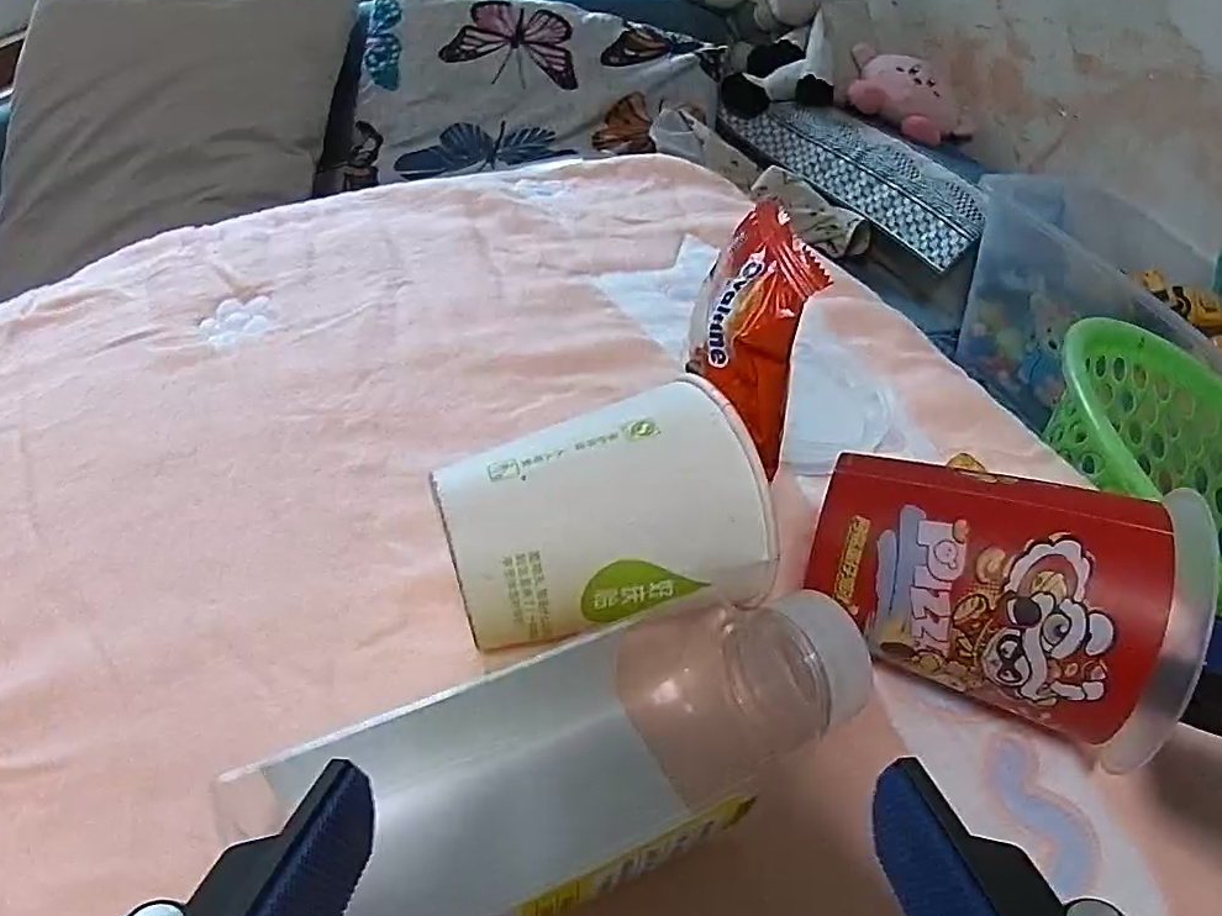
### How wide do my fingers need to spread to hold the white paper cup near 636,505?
~6 centimeters

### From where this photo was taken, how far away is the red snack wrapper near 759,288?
~19 centimeters

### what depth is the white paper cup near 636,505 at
~19 centimeters

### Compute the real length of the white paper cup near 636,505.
~8 centimeters

